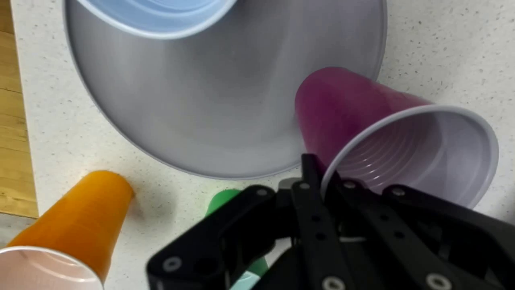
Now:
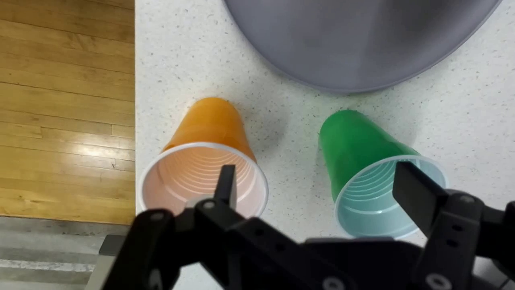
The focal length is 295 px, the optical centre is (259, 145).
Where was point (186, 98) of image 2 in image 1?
[79, 170]
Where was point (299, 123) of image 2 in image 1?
[189, 196]
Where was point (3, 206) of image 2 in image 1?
out of view
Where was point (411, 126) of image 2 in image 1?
hidden
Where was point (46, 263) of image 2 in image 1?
hidden
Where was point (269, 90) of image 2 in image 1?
[156, 168]
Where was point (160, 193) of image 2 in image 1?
[20, 269]
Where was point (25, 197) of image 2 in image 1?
[7, 194]
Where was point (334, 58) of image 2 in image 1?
[210, 149]
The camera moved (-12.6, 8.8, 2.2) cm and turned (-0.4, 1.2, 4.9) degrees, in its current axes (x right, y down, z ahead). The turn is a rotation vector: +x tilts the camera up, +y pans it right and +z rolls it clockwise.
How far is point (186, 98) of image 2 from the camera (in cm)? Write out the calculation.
In image 1: (79, 170)
Lens distortion: small
With the camera's turn undone = (79, 170) rotated by (0.4, -1.2, -4.9) degrees = (73, 184)
Disparity in x = 73 − 186 = -113 px
Pixels from centre = 73 − 259 = -186 px
Depth = (focal length × move right − pixels from centre × move ahead) / disparity = (295 × (-12.6) − (-186) × 2.2) / (-113) = (-3717 − (-409.2)) / (-113) = -3307.8 / (-113) = 29.3 cm
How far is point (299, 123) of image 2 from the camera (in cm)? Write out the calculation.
In image 1: (189, 196)
Lens distortion: small
With the camera's turn undone = (189, 196) rotated by (0.4, -1.2, -4.9) degrees = (187, 200)
Disparity in x = 187 − 299 = -112 px
Pixels from centre = 187 − 259 = -72 px
Depth = (focal length × move right − pixels from centre × move ahead) / disparity = (295 × (-12.6) − (-72) × 2.2) / (-112) = (-3717 − (-158.4)) / (-112) = -3558.6 / (-112) = 31.8 cm
